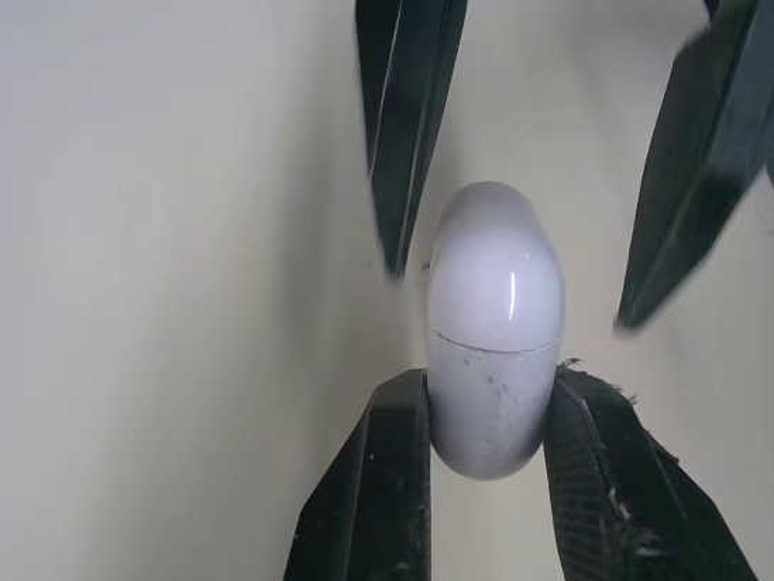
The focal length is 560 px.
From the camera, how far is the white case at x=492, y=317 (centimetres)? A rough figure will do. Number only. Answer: 7
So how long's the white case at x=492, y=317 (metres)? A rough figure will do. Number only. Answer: 0.05
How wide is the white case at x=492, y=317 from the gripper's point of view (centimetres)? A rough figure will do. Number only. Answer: 2
